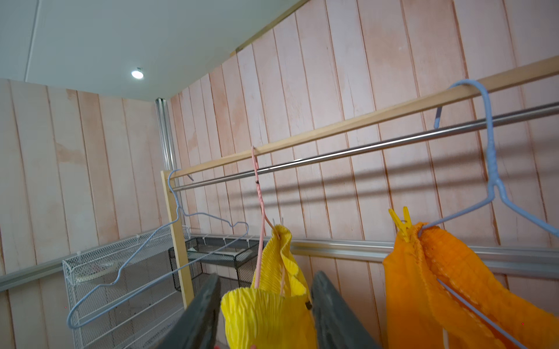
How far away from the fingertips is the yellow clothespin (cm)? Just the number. 32.5
